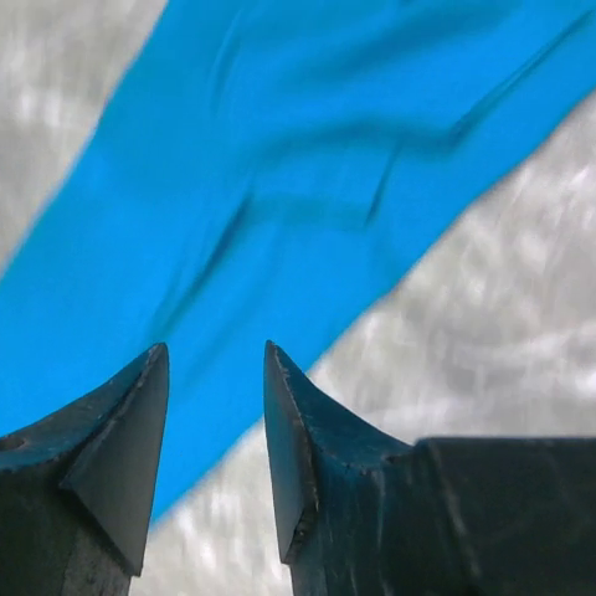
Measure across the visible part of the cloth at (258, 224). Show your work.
True span ≈ 20.2 cm
Endpoints: (120, 83), (352, 320)
Span in the image = √((352 - 120)² + (320 - 83)²) = 332 px
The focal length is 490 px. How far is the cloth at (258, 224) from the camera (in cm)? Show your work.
Depth = focal length · true span / span in the image = 490 · 20.2 / 332 = 29.8 cm
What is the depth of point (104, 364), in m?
0.336
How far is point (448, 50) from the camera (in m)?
0.247
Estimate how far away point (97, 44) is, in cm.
30.8
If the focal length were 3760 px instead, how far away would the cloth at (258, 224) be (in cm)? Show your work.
Depth = focal length · true span / span in the image = 3760 · 20.2 / 332 = 228.8 cm
